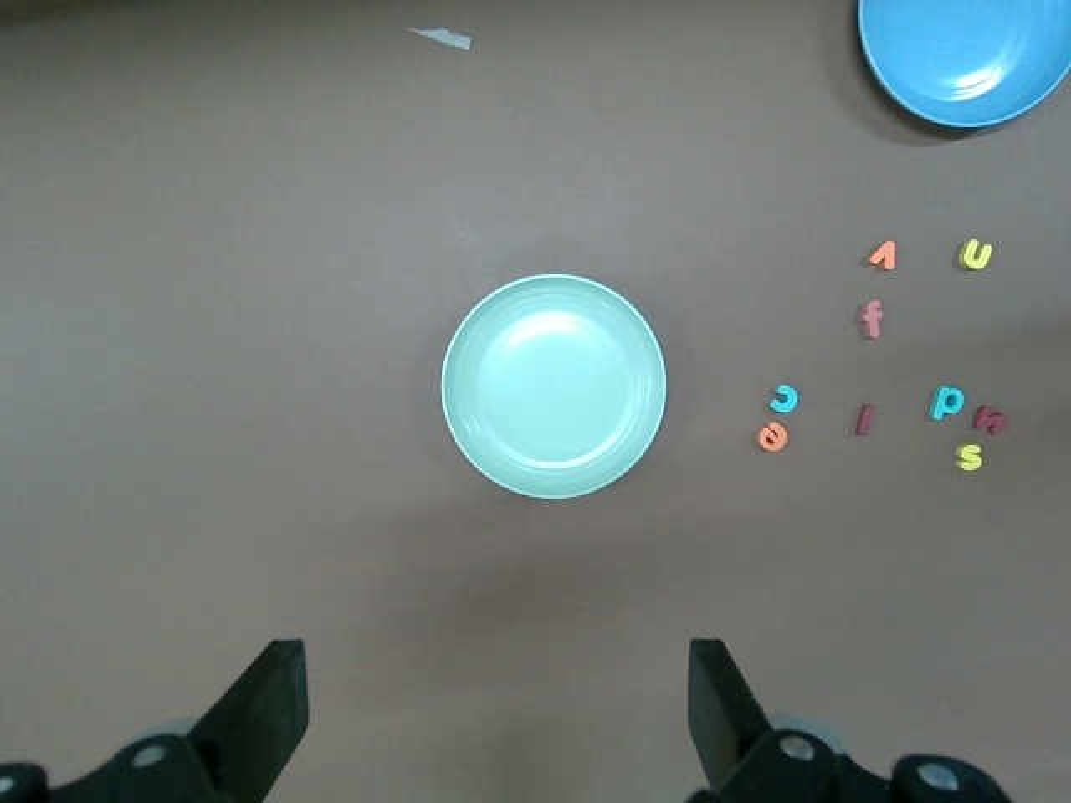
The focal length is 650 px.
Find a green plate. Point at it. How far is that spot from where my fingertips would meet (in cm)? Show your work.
Where the fingertips would meet: pixel (500, 653), depth ≈ 16.4 cm
Green plate: pixel (553, 367), depth ≈ 58.8 cm
Forward = object depth - fingertip depth = 58.8 - 16.4 = 42.4 cm
Right of the fingertips ≈ 2.1 cm
Down from the fingertips ≈ -10.0 cm
Total distance = √(forward² + right² + down²) = √(42.4² + 2.1² + (-10.0)²) = 43.6 cm
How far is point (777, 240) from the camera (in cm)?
58.5
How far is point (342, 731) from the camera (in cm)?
62.4
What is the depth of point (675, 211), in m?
0.581
